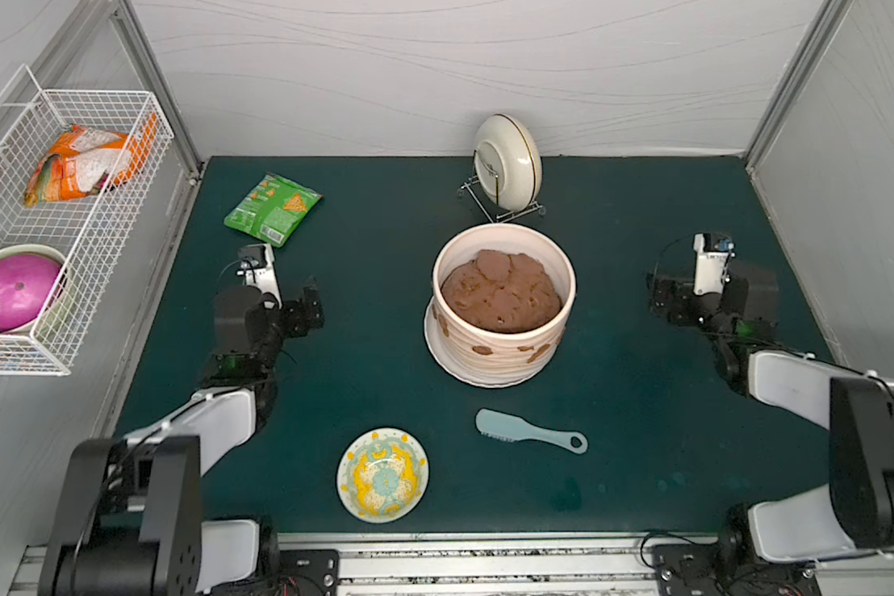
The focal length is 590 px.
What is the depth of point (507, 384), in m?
0.89
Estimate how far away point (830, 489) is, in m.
0.52
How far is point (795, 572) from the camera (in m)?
0.66
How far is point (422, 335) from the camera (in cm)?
95.5
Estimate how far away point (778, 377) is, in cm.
63.2
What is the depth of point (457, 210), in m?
1.16
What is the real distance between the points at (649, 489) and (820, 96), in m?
0.75
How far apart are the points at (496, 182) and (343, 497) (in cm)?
54.9
